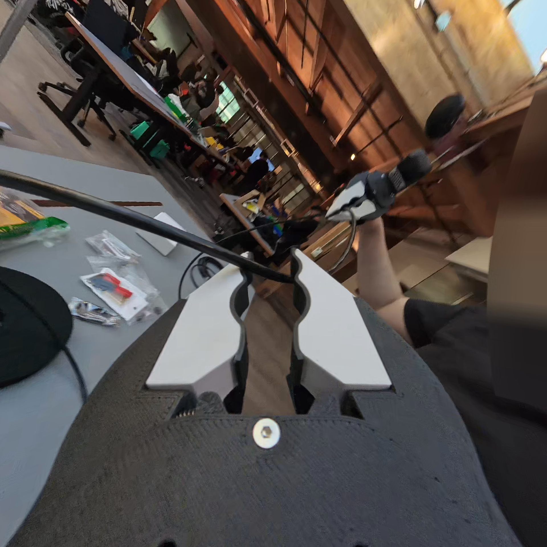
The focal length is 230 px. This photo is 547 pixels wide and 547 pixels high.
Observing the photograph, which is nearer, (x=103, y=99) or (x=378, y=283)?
(x=378, y=283)

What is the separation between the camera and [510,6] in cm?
238.7

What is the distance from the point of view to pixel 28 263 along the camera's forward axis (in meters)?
0.410

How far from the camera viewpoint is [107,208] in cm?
8.8

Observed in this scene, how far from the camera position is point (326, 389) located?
66 millimetres

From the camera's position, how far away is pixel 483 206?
2.875 m

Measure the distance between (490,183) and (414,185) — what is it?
7.173 ft

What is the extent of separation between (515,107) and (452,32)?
114.9cm

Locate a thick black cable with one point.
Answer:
(118, 213)

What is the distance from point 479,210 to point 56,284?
3.966 m

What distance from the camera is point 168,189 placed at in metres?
3.229

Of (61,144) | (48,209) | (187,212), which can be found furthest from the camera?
(187,212)

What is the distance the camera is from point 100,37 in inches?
88.02

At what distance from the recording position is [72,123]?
2182mm

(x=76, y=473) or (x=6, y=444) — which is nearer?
(x=76, y=473)

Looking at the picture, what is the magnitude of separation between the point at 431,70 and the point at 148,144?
11.929ft

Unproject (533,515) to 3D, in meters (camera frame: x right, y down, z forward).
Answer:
(0.202, 0.188, 0.178)

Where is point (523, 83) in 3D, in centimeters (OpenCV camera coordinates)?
(272.7, -207.4, 250.3)
